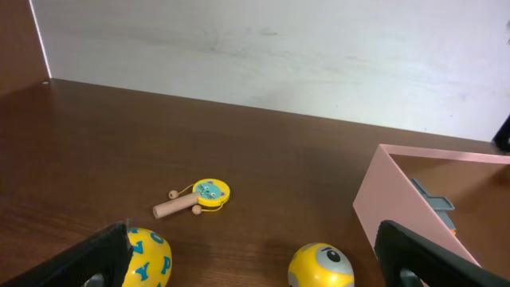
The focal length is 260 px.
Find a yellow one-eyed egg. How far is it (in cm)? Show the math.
Pixel: (319, 267)
Edges: (289, 265), (351, 265)
Apparent size = 351 - 289 = 62 px
Actual size ≈ 5.3 cm
Distance from the camera = focal length × actual size / apparent size = 260 × 5.3 / 62 = 22.2 cm
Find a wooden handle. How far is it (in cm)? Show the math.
Pixel: (174, 206)
Edges: (154, 213), (199, 196)
Apparent size = √((199 - 154)² + (213 - 196)²) = 48 px
Actual size ≈ 5.6 cm
Distance from the camera = focal length × actual size / apparent size = 260 × 5.6 / 48 = 30.3 cm
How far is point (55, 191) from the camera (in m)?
0.324
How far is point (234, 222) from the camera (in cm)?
31.7
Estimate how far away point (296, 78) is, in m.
0.582
